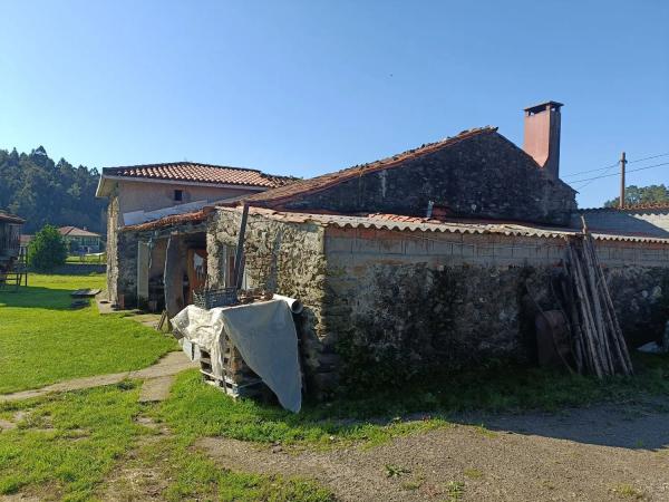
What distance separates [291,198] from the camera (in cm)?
961

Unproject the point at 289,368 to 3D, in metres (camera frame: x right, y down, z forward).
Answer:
(-0.54, 1.41, 6.36)

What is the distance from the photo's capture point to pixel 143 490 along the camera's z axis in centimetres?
428

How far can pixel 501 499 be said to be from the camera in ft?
13.4

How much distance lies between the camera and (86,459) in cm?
486

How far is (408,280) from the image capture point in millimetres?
6871

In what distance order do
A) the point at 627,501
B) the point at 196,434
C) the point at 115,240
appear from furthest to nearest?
1. the point at 115,240
2. the point at 196,434
3. the point at 627,501

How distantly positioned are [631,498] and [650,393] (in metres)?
3.59

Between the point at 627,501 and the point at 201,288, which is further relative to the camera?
the point at 201,288

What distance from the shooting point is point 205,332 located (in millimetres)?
6926

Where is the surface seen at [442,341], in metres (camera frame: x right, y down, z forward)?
(1.45, 1.22, 7.14)

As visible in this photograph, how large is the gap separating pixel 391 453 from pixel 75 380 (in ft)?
17.4

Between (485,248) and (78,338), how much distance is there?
8.70 meters

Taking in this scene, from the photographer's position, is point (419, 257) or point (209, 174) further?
point (209, 174)

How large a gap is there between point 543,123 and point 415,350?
10775mm

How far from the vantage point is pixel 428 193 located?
37.5 feet

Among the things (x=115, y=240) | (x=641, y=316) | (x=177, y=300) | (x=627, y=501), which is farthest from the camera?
(x=115, y=240)

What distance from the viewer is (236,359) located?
6.47 m

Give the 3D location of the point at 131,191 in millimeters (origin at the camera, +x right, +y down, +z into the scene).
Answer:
(-6446, -1890, 16828)

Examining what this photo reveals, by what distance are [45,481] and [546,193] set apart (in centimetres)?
1228

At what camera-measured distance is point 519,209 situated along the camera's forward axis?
1284 cm

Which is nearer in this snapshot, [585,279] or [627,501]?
[627,501]

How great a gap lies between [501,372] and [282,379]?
3199 mm
